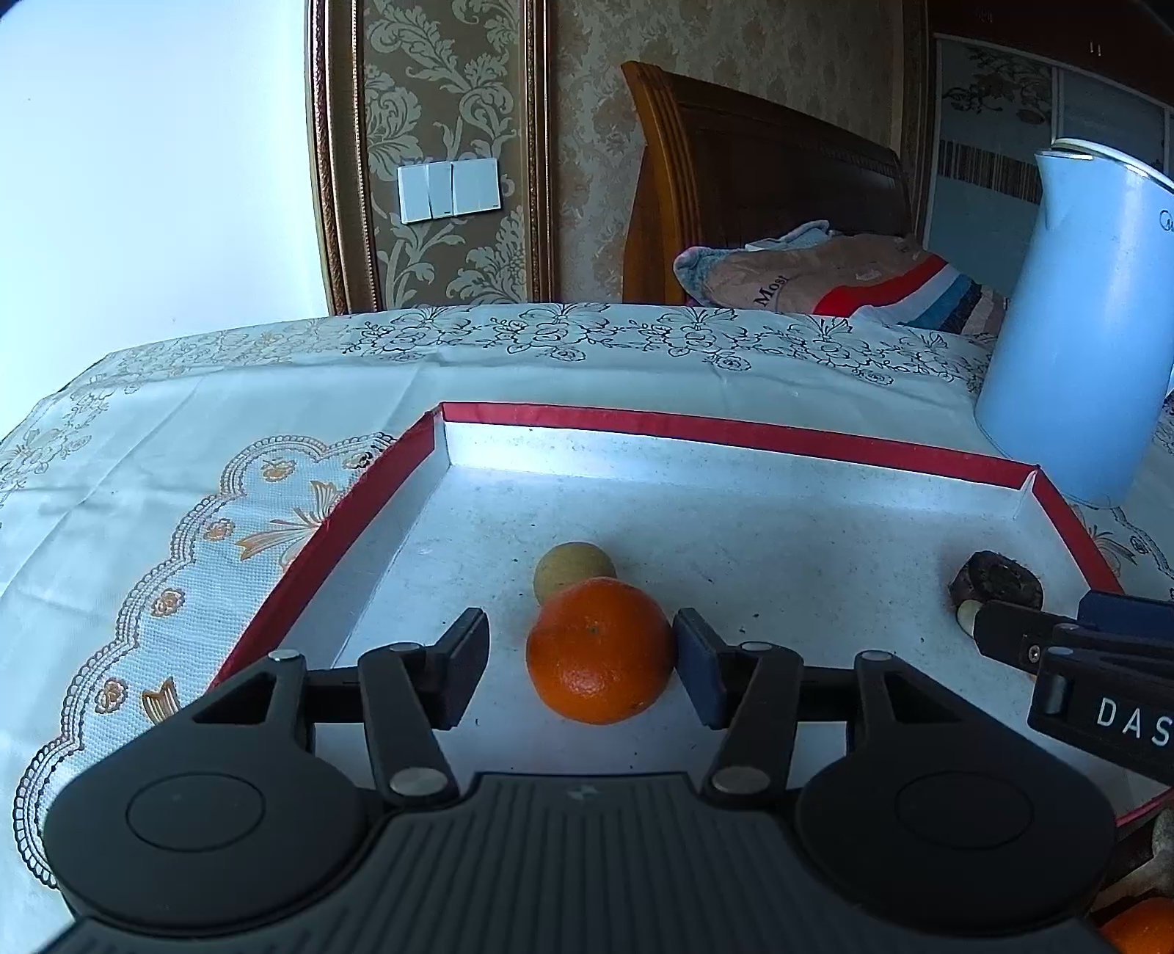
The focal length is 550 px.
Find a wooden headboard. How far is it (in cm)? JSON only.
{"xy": [735, 166], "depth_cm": 106.7}
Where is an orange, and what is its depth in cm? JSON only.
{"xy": [601, 650], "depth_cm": 14.0}
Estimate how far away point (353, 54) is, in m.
0.528
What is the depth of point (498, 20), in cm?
63.2
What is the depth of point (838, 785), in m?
0.055
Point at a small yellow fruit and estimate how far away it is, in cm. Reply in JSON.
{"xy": [569, 564], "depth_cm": 18.5}
